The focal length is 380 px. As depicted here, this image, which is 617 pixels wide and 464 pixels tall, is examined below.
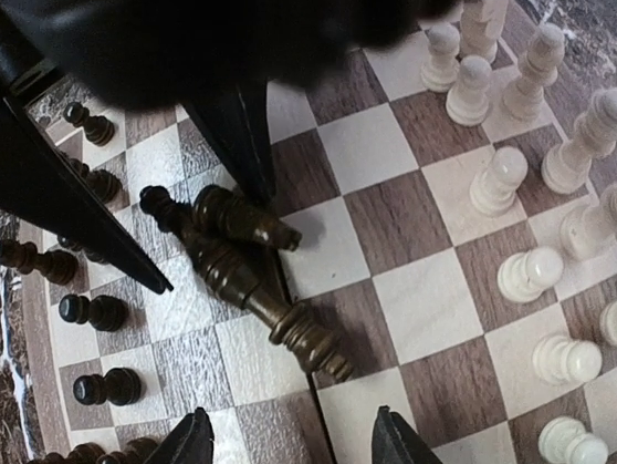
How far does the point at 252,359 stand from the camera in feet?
0.412

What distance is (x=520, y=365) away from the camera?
0.348 ft

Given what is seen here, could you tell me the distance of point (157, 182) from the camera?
154 mm

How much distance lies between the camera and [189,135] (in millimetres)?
157

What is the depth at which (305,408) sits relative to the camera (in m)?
0.117

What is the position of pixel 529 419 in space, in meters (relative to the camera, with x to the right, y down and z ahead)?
(0.074, 0.061, 0.100)

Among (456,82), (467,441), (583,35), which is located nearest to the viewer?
(467,441)

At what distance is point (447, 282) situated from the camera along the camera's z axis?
0.390ft

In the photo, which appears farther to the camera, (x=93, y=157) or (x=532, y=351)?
(x=93, y=157)

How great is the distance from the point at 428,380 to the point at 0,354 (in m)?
0.254

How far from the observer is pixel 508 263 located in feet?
0.358

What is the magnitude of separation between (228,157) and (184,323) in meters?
0.064

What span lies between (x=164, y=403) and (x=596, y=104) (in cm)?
17.6

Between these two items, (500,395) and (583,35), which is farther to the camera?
(583,35)

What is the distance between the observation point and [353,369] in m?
0.106

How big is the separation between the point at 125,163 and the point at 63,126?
0.218 ft

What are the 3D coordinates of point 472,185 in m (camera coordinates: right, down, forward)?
(0.057, -0.016, 0.122)

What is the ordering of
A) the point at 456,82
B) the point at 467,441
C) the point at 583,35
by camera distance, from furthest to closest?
1. the point at 583,35
2. the point at 456,82
3. the point at 467,441

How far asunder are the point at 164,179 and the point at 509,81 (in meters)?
0.151

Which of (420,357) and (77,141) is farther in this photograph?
(77,141)

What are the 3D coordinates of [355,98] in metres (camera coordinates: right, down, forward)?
(0.019, -0.053, 0.145)

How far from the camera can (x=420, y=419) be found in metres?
0.109
